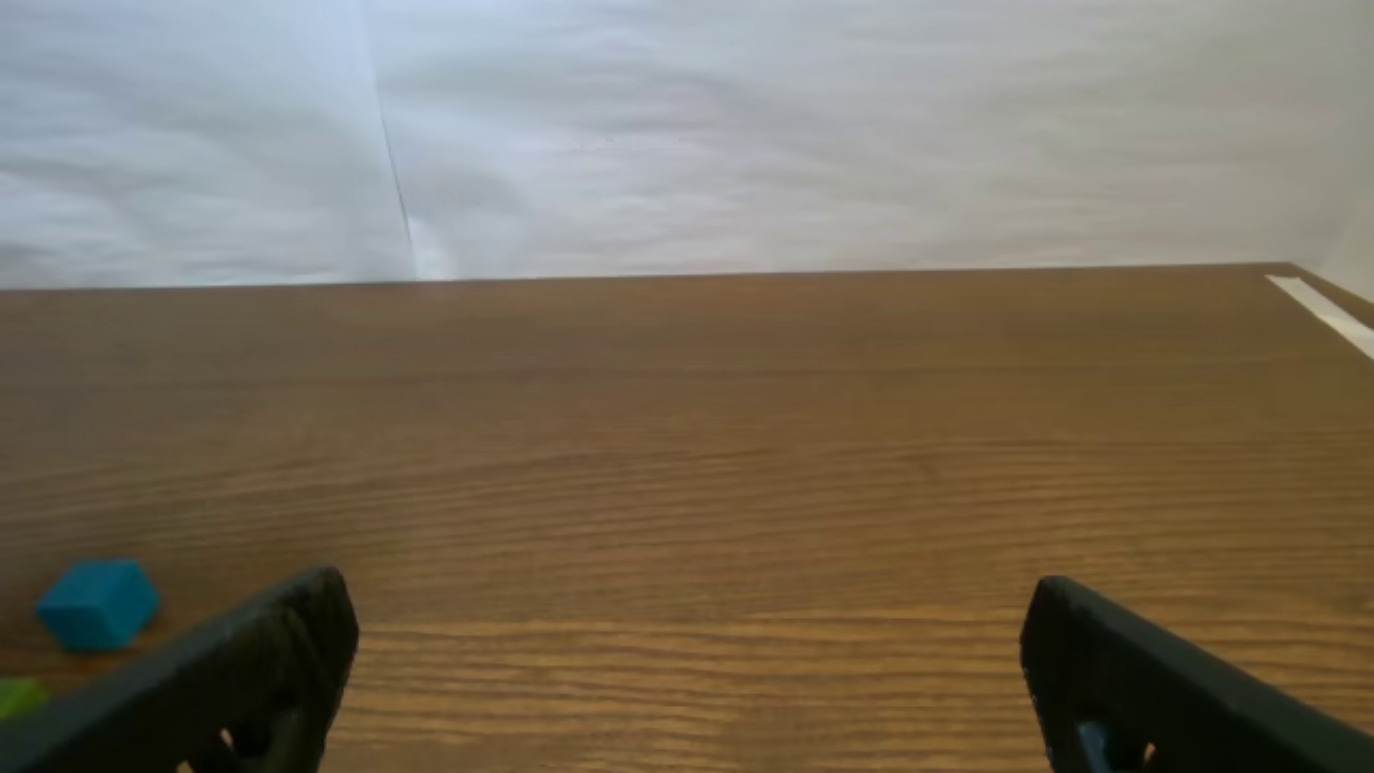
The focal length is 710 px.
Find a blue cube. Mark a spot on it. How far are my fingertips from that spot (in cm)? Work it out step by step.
Where the fingertips would meet: pixel (685, 610), depth: about 9.9 cm
Blue cube: pixel (97, 606), depth: about 29.1 cm
Forward = object depth - fingertip depth = 29.1 - 9.9 = 19.2 cm
Right of the fingertips: about -24.5 cm
Down from the fingertips: about 5.8 cm
Straight-line distance = sqrt(forward^2 + right^2 + down^2) = sqrt(19.2^2 + (-24.5)^2 + 5.8^2) = 31.7 cm
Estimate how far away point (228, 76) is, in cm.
54.2
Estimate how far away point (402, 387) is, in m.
0.483
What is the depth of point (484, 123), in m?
0.565
